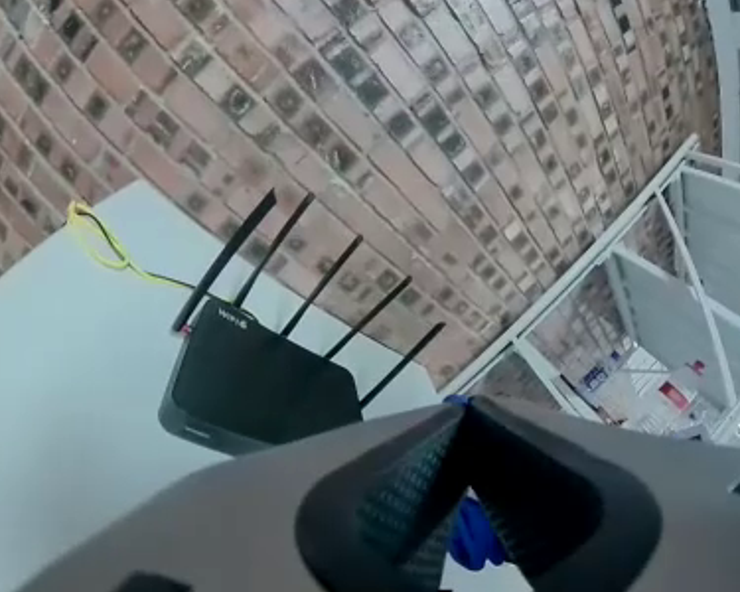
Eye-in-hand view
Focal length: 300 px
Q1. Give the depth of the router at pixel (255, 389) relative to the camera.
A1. 0.365 metres.

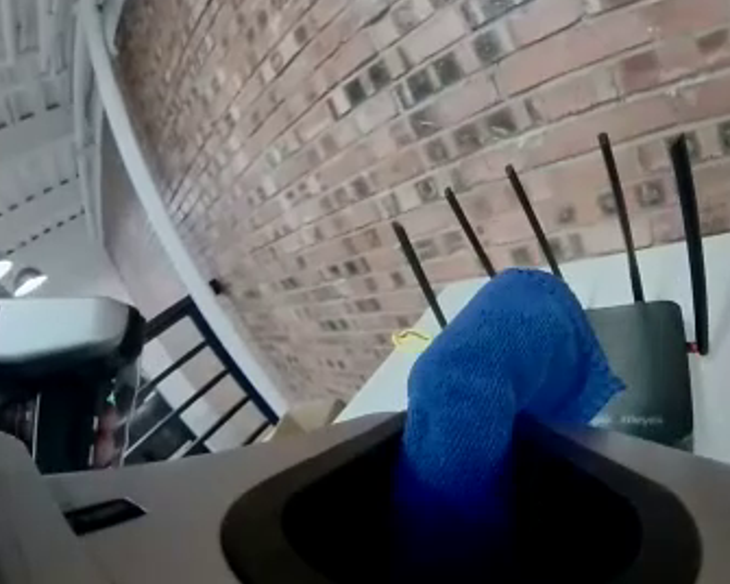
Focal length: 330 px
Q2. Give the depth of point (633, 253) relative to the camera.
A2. 0.269 metres.

